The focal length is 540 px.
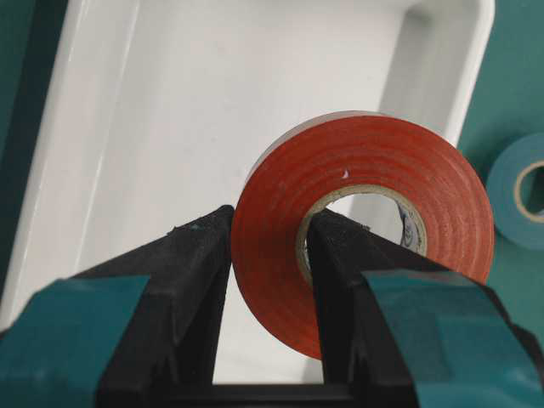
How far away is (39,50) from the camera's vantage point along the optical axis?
13.33 inches

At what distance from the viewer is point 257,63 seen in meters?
0.338

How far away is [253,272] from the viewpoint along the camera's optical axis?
0.151m

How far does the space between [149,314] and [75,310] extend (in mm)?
12

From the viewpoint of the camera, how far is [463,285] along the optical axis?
9.6cm

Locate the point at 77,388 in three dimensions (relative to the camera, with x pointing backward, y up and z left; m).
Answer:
(-0.072, -0.025, 0.025)

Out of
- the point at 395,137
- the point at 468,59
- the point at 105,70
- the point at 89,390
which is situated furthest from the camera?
the point at 105,70

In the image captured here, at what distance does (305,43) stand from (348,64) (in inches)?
1.18

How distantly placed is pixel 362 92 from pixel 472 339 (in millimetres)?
278

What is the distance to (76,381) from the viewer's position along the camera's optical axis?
73mm

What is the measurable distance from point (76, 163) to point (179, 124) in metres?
0.067

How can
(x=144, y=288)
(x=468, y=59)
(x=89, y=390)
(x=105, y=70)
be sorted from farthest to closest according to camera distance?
1. (x=105, y=70)
2. (x=468, y=59)
3. (x=144, y=288)
4. (x=89, y=390)

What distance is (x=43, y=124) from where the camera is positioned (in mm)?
300

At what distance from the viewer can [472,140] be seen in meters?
0.343

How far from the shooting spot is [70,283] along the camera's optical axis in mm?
95

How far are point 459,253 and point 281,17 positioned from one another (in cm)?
23.5

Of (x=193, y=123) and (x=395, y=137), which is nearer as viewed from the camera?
(x=395, y=137)

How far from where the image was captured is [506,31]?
337mm

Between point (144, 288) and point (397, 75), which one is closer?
point (144, 288)

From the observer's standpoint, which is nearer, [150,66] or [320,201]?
[320,201]

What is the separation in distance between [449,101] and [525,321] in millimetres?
159

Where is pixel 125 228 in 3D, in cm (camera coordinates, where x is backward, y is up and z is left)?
(-34.6, -1.8, 8.9)

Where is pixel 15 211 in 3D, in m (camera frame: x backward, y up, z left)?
(-0.345, -0.007, 0.159)
